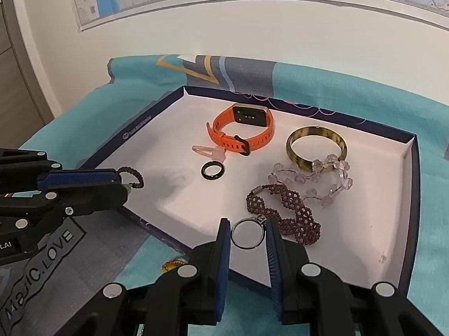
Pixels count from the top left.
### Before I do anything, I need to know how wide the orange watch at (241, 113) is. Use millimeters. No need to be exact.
69

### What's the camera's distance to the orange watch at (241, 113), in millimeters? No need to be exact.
274

